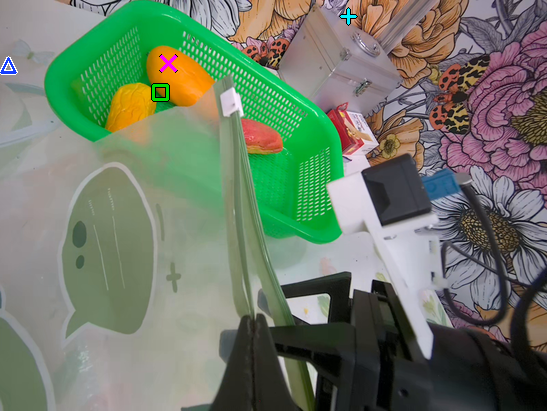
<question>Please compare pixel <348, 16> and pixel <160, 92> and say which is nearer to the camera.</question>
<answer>Pixel <160, 92>.</answer>
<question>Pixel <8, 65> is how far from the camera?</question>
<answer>0.264 m.</answer>
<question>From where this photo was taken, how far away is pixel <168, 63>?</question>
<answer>0.327 m.</answer>
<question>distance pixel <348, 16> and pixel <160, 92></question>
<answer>0.511 m.</answer>
